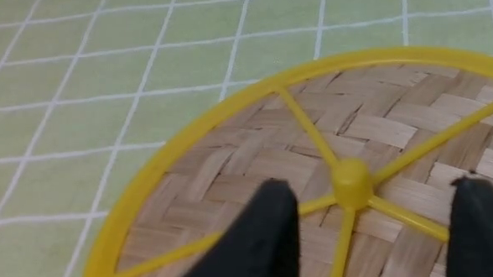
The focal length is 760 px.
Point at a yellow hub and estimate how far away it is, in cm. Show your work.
Position in the image: (351, 176)
Endpoints: (348, 158), (357, 210)
Span in the image = √((357 - 348)² + (210 - 158)²) = 53 px
Real span ≈ 2.0 cm
Distance from the camera = focal length · real span / span in the image = 760 · 2.0 / 53 = 28.7 cm
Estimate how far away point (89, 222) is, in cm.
31.3
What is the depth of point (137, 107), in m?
0.364
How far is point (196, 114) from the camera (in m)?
0.352
